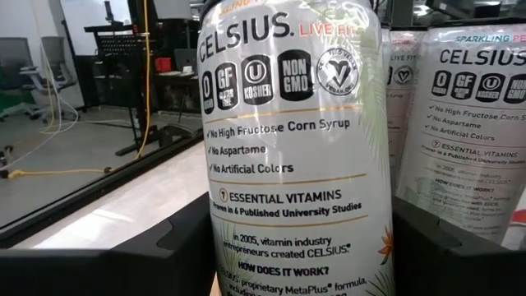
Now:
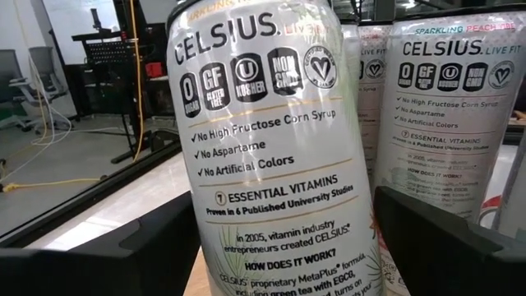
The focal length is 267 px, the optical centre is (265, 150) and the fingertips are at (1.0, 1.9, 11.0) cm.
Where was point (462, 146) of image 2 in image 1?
[497, 160]
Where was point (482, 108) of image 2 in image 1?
[522, 122]
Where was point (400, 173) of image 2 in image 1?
[427, 183]
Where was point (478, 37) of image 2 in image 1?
[524, 47]
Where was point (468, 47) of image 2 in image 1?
[514, 57]
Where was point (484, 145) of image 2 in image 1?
[520, 159]
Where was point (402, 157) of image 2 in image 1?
[430, 167]
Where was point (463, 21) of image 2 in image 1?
[510, 30]
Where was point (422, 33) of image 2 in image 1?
[463, 40]
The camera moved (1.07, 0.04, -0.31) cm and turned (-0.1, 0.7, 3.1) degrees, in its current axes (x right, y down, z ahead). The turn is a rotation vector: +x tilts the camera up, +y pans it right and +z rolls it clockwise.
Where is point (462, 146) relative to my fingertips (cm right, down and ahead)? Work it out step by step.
Same point in image 1: (497, 160)
Lens distortion: small
With the camera's turn undone = (497, 160) rotated by (0.1, -0.7, -3.1) degrees = (492, 147)
Disparity in x = 492 − 462 = 30 px
Pixels from centre = 492 − 265 = 227 px
Depth = (focal length × move right − pixels from centre × move ahead) ÷ disparity = (267 × 1.07 − 227 × (-0.31)) ÷ 30 = (285.69 − (-70.37)) ÷ 30 = 356.06 ÷ 30 = 11.9 cm
Right of the camera = (x − centre x) × depth ÷ focal length = (462 − 265) × 11.9 ÷ 267 = 8.8 cm
Down from the camera = (y − centre y) × depth ÷ focal length = (146 − 150) × 11.9 ÷ 267 = -0.2 cm
Offset = (right, down, depth) − fingertips = (8.8, -0.2, 11.9) − (1.0, 1.9, 11.0) = (7.8, -2.1, 0.9) cm
Between the fingers? no
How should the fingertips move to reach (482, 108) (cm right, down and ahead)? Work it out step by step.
Same point in image 1: (522, 122)
Lens distortion: small
With the camera's turn undone = (522, 122) rotated by (0.1, -0.7, -3.1) degrees = (514, 108)
Disparity in x = 514 − 482 = 32 px
Pixels from centre = 514 − 265 = 249 px
Depth = (focal length × move right − pixels from centre × move ahead) ÷ disparity = (267 × 1.07 − 249 × (-0.31)) ÷ 32 = (285.69 − (-77.19)) ÷ 32 = 362.88 ÷ 32 = 11.3 cm
Right of the camera ≈ 9.4 cm
Down from the camera ≈ -1.8 cm
Offset = (right, down, depth) − fingertips = (9.4, -1.8, 11.3) − (1.0, 1.9, 11.0) = (8.4, -3.7, 0.3) cm
Between the fingers? no
